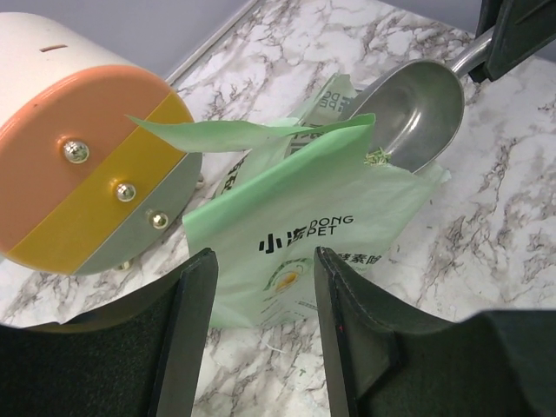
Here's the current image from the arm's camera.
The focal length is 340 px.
Given the grey metal scoop at (415,100) and the mint-green bag at (279,208), the closer one to the gripper is the mint-green bag.
